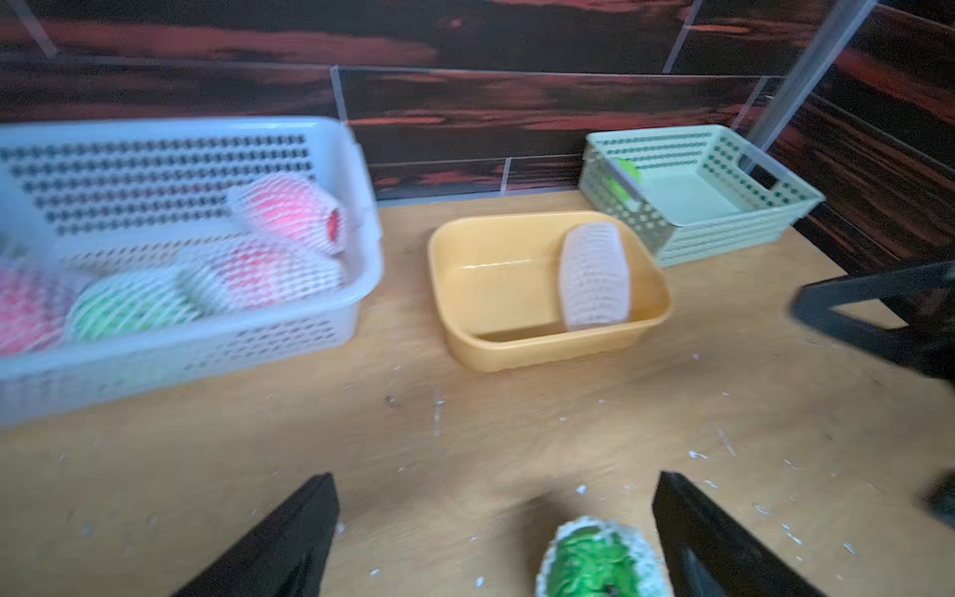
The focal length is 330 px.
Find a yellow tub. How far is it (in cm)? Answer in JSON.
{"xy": [495, 255], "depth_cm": 40.4}
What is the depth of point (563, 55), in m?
0.42
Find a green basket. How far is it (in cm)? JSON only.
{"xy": [698, 208], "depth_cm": 55.8}
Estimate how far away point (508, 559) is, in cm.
24.5
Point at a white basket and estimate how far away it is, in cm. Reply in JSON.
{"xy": [111, 191], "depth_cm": 33.5}
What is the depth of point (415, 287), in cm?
38.3
